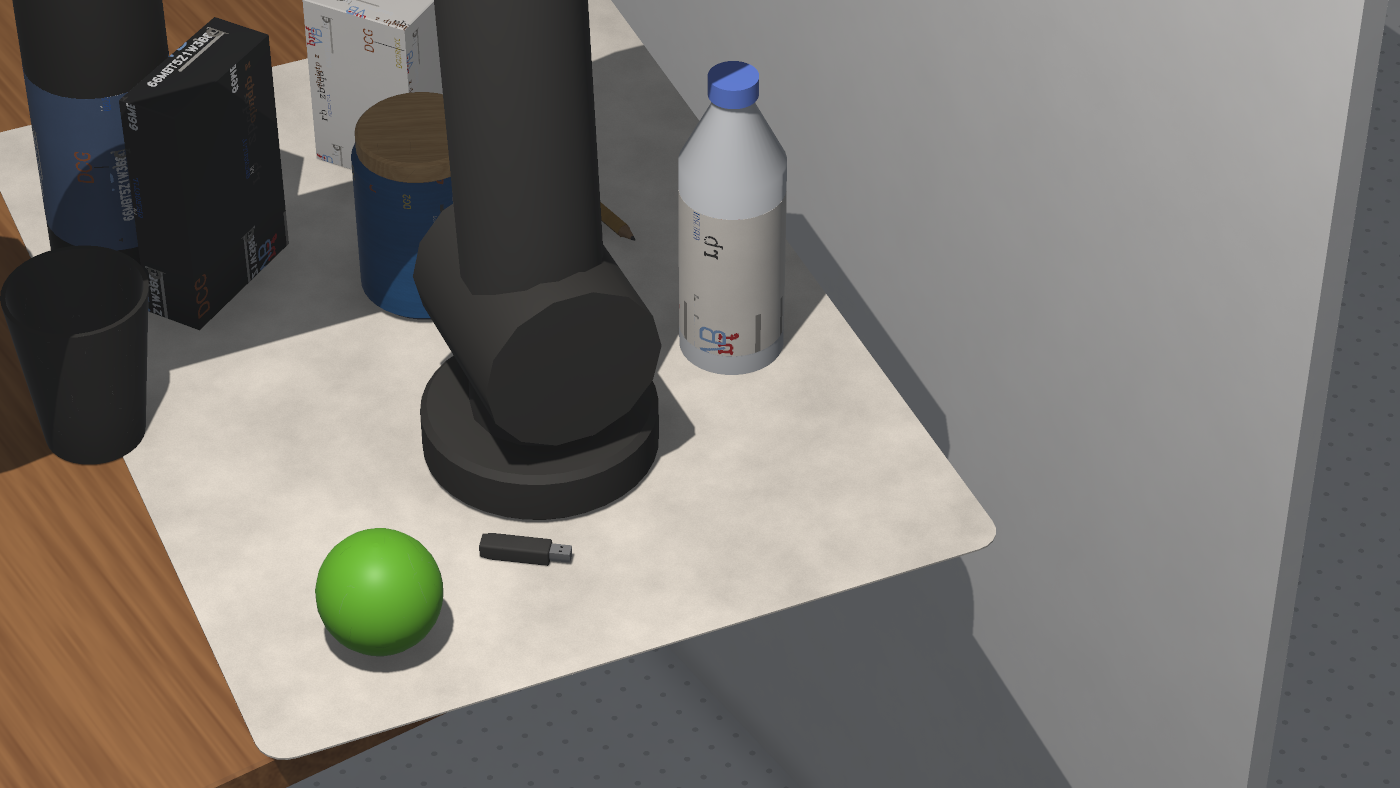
The distance between the lens and point (877,417) is 2.09 m.
The camera is separated from point (827,395) by 2.10 m.
A straight line from the cup at pixel (82,348) to the box at pixel (205,171) would be 0.16 m long.
The 3D distance between the bottle at pixel (732,230) and point (553,60) comes to 0.24 m.
The direct distance between the ball at pixel (379,592) and point (1231,719) works out to 0.81 m.
From where the picture was taken, the bottle at pixel (732,230) is about 2.05 m away.
The box at pixel (205,171) lies at roughly 2.10 m from the camera.
